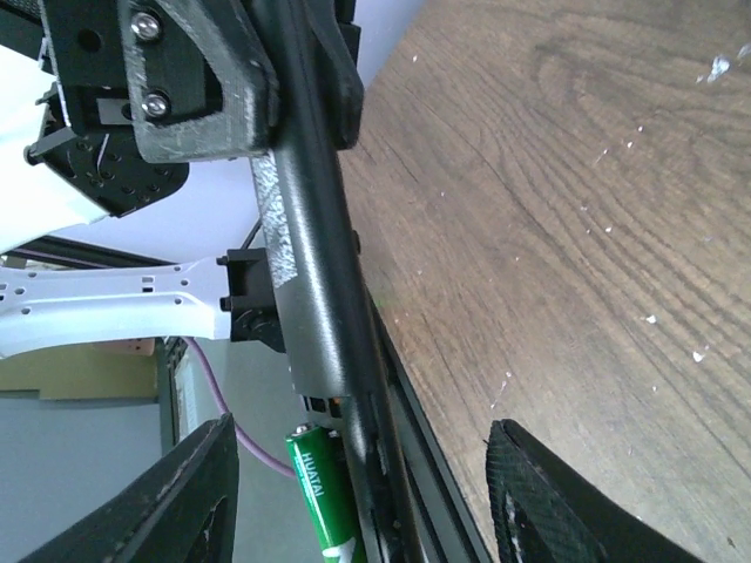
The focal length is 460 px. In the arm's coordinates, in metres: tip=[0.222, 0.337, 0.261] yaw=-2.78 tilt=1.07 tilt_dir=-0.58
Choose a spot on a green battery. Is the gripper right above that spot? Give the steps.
Green battery: pixel (313, 448)
Going straight down, the gripper lands at: (396, 446)
Error right in the picture ~ -0.020 m
Error up in the picture ~ 0.000 m
Picture right, in the arm's axes = (cos(yaw), sin(yaw)) = (cos(-2.78), sin(-2.78)) = (-0.935, -0.354)
Picture up, in the arm's axes = (-sin(yaw), cos(yaw)) = (0.354, -0.935)
Move = error right * picture right + error up * picture up = -0.020 * (-0.935, -0.354) + 0.000 * (0.354, -0.935) = (0.019, 0.007) m
Goal = tip + move = (0.222, 0.337) + (0.019, 0.007) = (0.241, 0.344) m
Length of the move = sqrt(0.019**2 + 0.007**2) = 0.02025 m
Lined up (within 0.02 m)? 0.02025 >= 0.02, so no
